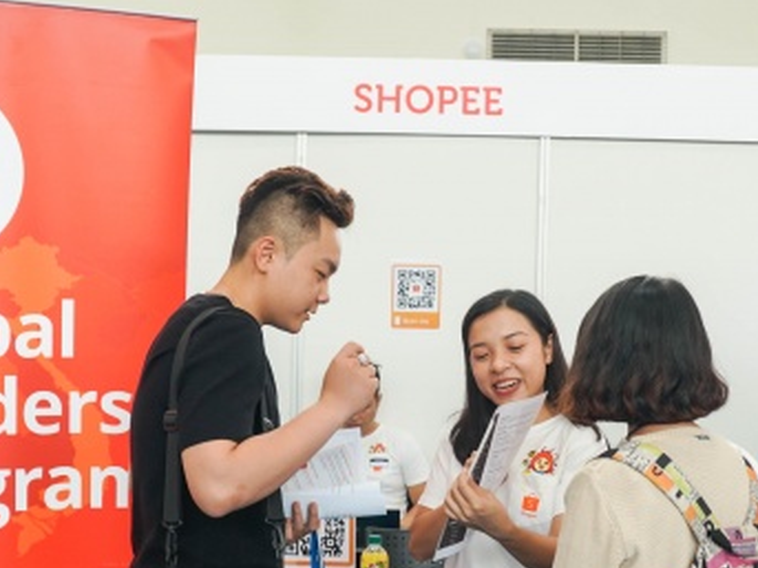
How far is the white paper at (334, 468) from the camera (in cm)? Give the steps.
Edge pixels: (281, 491), (382, 492)
True size ≈ 16.9 cm
Size in the image = √((382 − 281)² + (492 − 491)²) = 101 px
Focal length ≈ 1050 px
Depth = focal length × true size / size in the image = 1050 × 16.9 / 101 = 175.7 cm
